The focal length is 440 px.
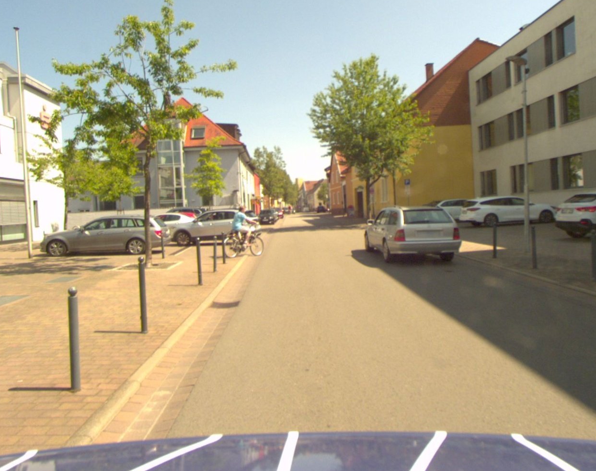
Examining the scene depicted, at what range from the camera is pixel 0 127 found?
2297 centimetres

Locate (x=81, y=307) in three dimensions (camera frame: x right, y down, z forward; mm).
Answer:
(-3946, 1291, 7948)

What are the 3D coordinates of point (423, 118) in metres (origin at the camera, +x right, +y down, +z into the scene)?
(7.64, -7.15, 26.37)

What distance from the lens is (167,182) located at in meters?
39.9

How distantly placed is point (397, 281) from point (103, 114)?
848 cm

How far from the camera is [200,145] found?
38.4 meters

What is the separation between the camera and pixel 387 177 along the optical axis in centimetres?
3052

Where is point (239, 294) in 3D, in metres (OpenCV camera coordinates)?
(-1.23, 1.22, 9.18)

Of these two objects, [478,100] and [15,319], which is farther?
[478,100]

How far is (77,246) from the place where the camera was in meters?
15.5

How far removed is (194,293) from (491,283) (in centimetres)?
594

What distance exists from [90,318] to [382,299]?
4.85 m

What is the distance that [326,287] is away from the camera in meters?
8.98

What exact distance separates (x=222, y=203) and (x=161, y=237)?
77.0ft

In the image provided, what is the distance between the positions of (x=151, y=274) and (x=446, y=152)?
26.5 meters

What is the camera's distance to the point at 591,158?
65.9 feet

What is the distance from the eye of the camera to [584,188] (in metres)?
21.0

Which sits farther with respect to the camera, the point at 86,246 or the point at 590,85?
the point at 590,85

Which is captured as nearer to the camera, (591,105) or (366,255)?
(366,255)

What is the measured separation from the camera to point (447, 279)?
361 inches

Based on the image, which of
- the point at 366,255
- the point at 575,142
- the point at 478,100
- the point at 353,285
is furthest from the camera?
the point at 478,100

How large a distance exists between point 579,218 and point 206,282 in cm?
1104

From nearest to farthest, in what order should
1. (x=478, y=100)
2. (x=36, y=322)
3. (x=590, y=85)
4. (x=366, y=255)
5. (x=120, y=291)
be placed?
1. (x=36, y=322)
2. (x=120, y=291)
3. (x=366, y=255)
4. (x=590, y=85)
5. (x=478, y=100)
